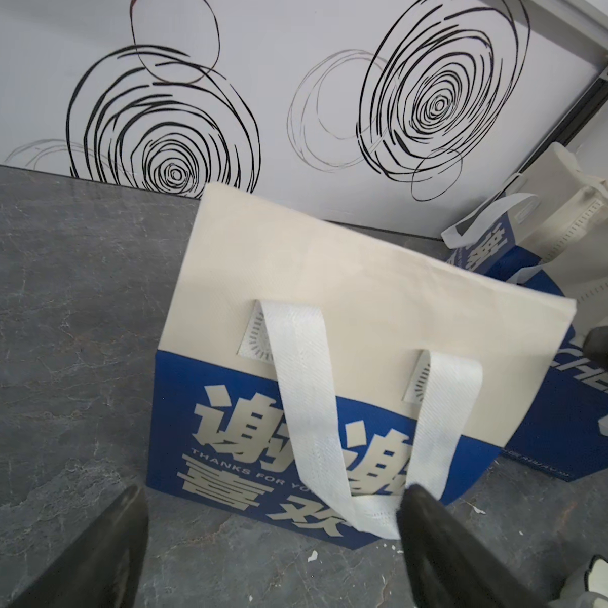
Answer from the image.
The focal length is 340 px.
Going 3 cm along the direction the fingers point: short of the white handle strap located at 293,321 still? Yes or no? yes
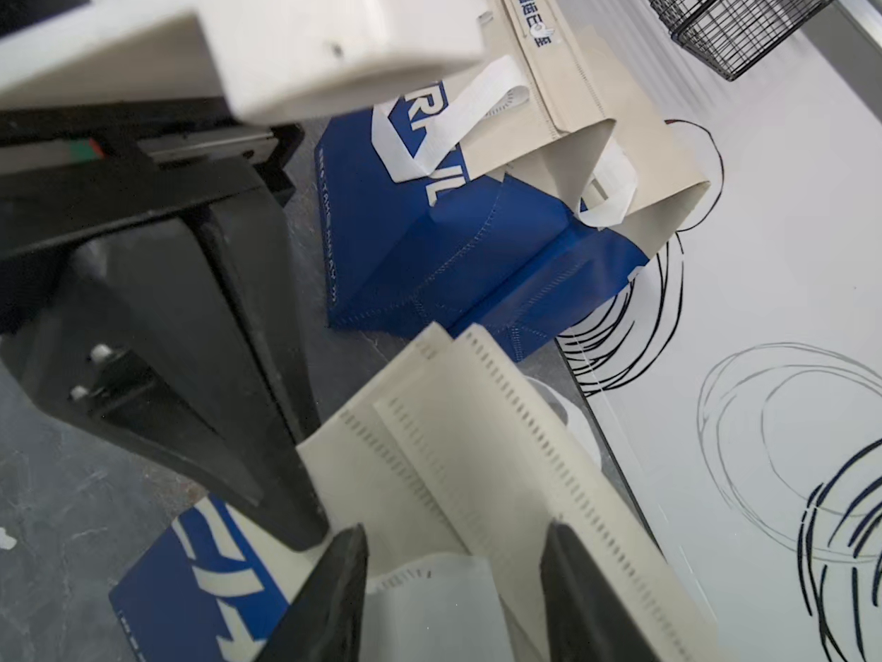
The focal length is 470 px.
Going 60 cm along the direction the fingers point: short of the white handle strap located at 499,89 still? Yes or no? no
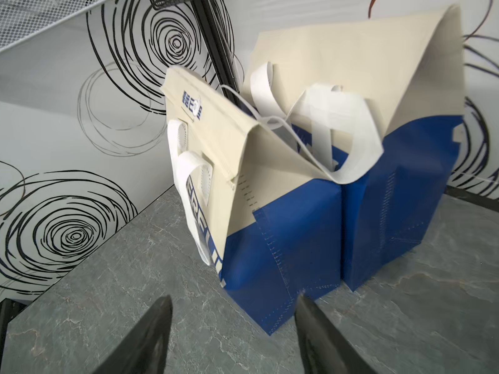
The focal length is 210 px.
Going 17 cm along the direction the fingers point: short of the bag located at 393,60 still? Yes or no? no
